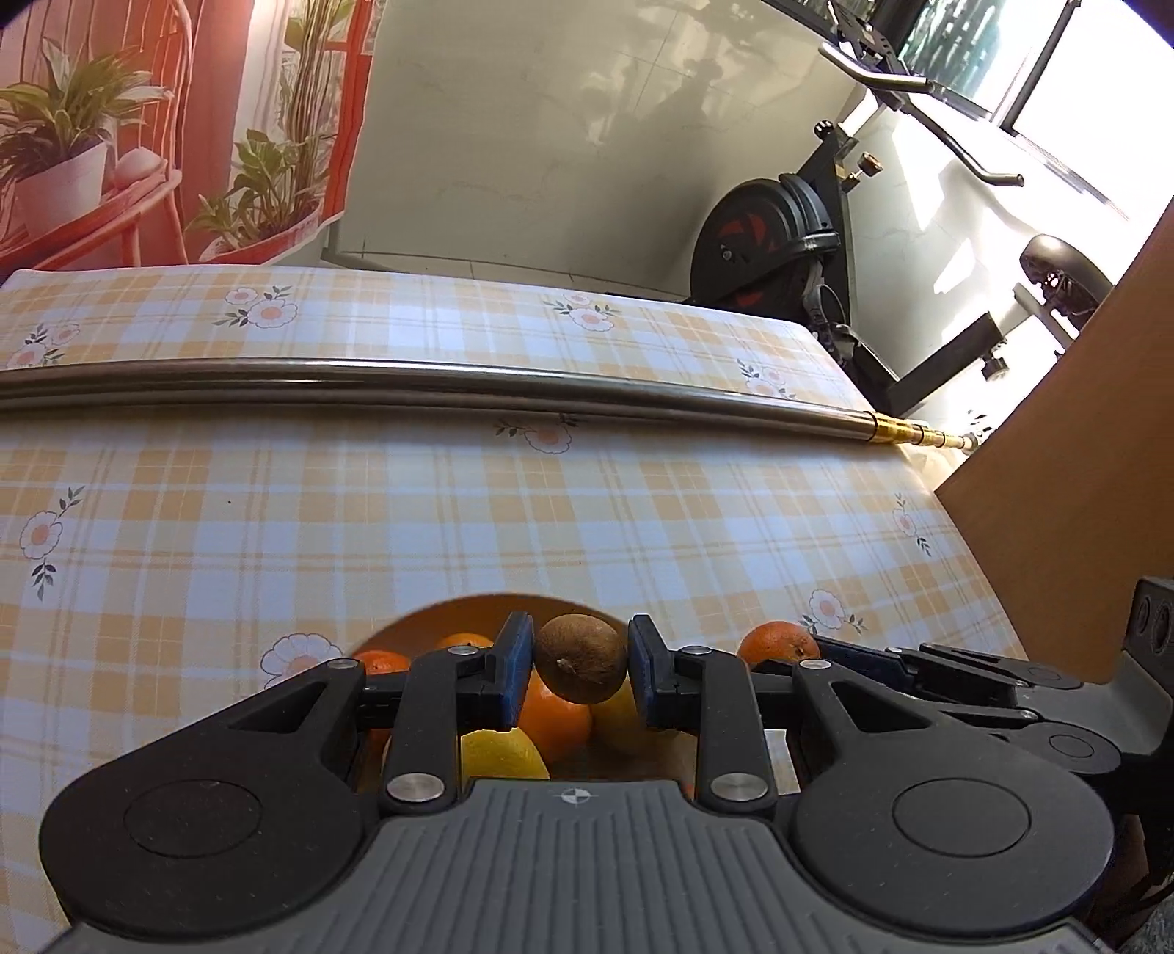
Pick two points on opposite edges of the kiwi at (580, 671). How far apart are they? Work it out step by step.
Physical span ~ 2.3 cm
Edges: (580, 614), (580, 703)
Span in the image = 703 - 614 = 89 px
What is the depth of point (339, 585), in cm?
24.5
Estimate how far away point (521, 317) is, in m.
0.44
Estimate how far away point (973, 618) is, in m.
0.39
